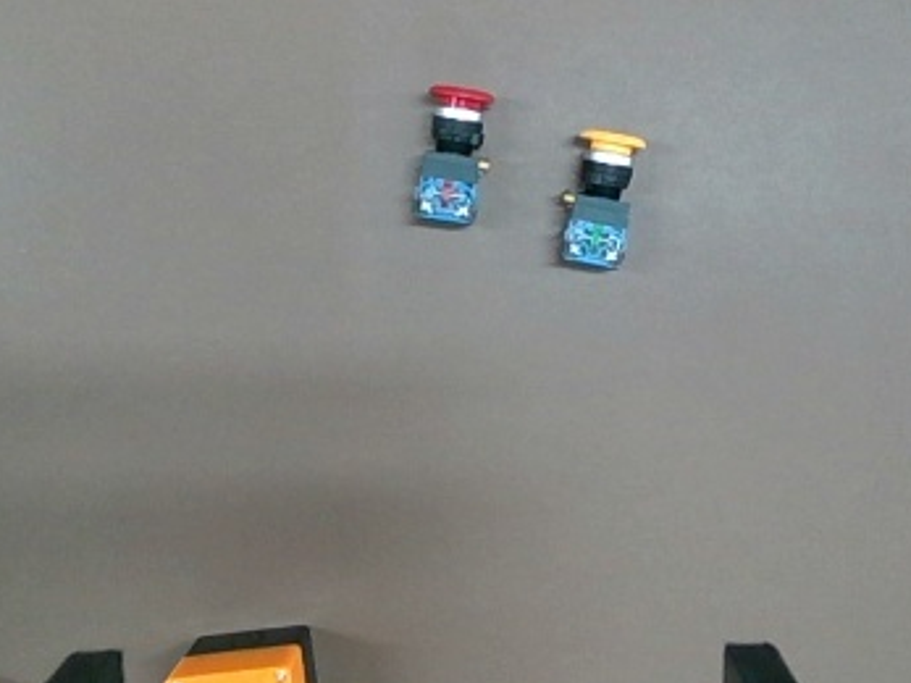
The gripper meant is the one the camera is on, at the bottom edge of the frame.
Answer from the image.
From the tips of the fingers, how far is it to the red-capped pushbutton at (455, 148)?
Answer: Close to 0.444 m.
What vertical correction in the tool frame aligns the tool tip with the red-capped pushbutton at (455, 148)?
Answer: Move the gripper 0.095 m up.
